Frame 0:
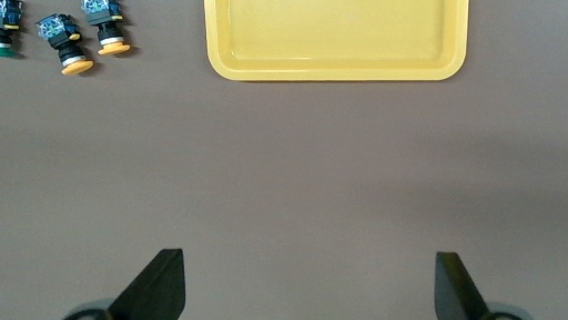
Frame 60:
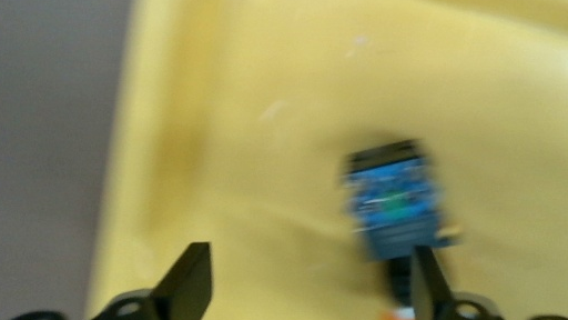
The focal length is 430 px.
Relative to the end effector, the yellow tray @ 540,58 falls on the right.
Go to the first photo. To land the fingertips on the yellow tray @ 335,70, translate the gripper 0.6 cm to the right, 5.8 cm up and 41.5 cm forward.
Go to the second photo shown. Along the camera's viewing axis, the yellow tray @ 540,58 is 18.3 cm out.
